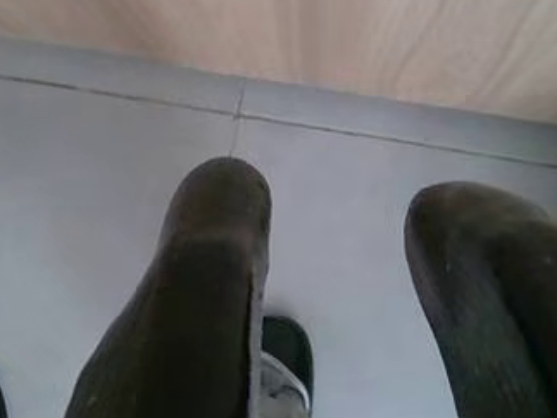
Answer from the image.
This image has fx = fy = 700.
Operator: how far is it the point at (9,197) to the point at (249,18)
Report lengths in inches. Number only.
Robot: 13.2
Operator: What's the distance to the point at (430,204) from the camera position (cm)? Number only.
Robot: 9.6
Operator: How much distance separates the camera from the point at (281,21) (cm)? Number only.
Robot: 41.7
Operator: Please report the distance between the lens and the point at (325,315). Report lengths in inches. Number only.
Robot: 24.0
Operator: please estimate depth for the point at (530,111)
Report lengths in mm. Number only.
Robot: 516
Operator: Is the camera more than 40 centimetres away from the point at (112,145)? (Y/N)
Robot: Y
